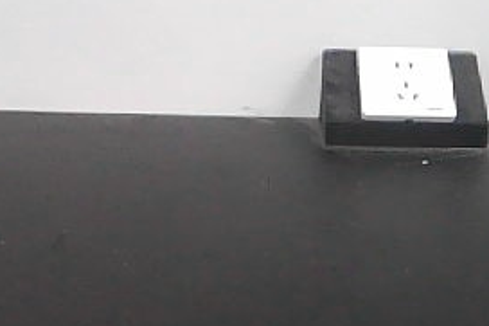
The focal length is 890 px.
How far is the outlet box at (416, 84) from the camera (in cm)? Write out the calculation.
Actual span ≈ 8.4 cm
Edges: (360, 84), (452, 84)
Span in the image = 452 − 360 = 92 px
Depth = focal length × actual span ÷ span in the image = 890 × 8.4 ÷ 92 = 81.3 cm
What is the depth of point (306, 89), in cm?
86.1
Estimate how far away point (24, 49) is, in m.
0.84
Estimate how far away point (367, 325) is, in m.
0.50
